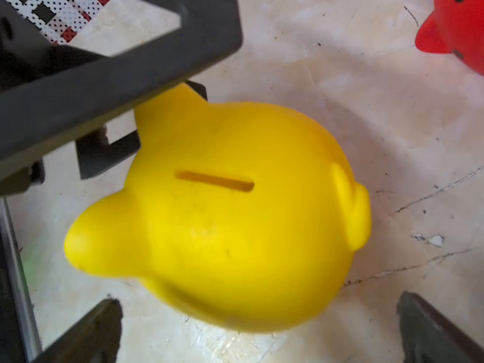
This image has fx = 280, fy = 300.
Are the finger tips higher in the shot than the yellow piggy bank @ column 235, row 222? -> No.
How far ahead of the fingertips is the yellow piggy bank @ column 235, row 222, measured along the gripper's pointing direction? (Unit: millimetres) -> 7 millimetres.
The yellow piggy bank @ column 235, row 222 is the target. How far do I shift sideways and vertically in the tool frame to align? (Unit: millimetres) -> Left: 7 millimetres; up: 33 millimetres.
